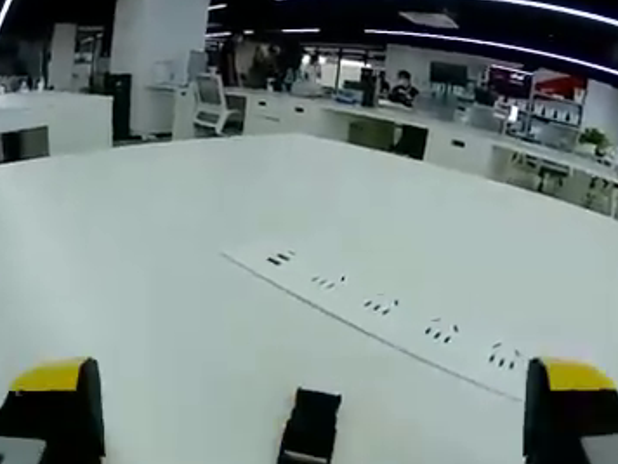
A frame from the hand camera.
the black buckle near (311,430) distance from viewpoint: 132 millimetres.
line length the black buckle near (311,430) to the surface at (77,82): 6159 millimetres.
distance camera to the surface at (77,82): 4530 millimetres.
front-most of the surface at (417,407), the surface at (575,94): The surface at (417,407).
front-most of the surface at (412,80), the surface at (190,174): The surface at (190,174).
